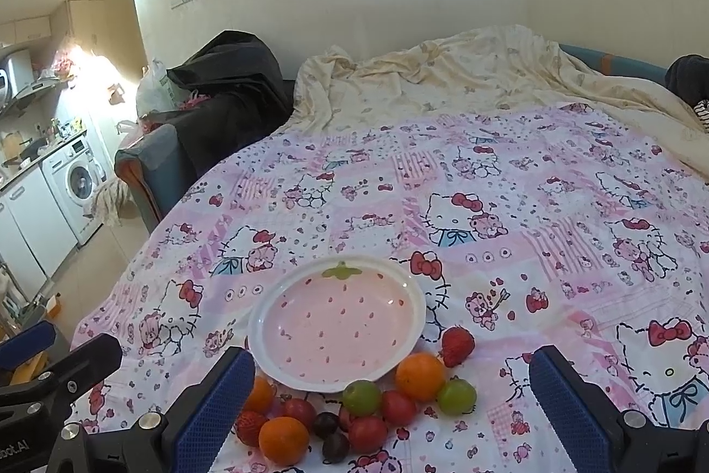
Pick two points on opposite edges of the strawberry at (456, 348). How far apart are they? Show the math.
True size ≈ 3.2 cm
Edges: (442, 334), (466, 358)
Size in pixels = √((466 − 442)² + (358 − 334)²) = 34 px
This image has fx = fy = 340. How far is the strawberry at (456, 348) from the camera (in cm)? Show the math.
Depth = focal length × true size ÷ size in pixels = 340 × 3.2 ÷ 34 = 32.0 cm
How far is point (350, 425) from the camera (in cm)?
24.9
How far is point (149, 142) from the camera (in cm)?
53.2
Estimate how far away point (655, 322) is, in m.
0.270
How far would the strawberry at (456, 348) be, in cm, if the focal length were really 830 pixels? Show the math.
Depth = focal length × true size ÷ size in pixels = 830 × 3.2 ÷ 34 = 78.1 cm
